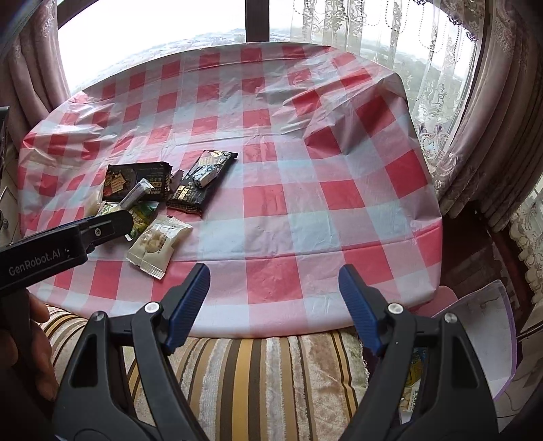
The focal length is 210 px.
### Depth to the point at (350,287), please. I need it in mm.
I'd estimate 95 mm.

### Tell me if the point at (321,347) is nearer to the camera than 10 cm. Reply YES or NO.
NO.

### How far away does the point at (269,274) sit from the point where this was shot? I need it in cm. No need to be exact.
Maybe 22 cm.

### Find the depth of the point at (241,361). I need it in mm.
The camera is 132 mm from the point at (241,361).

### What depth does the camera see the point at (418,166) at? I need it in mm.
242 mm from the camera.

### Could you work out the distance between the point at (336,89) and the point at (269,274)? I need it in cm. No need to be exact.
34 cm or so.

